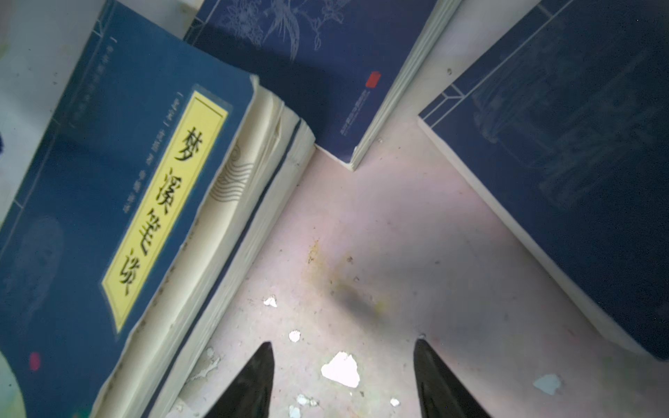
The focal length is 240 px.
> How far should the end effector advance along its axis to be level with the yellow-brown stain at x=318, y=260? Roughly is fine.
Roughly 5cm
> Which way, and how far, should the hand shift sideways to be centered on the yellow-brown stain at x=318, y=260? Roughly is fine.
1cm to the left
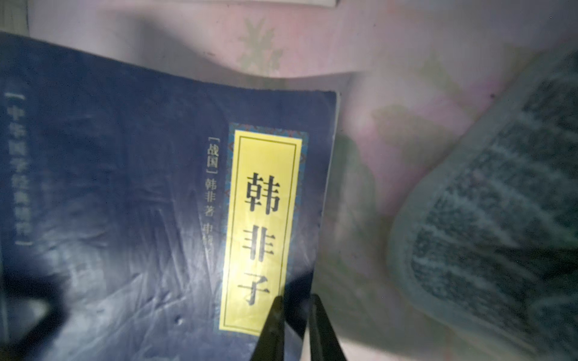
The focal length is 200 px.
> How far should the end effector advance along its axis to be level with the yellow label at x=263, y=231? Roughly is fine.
Roughly 1cm
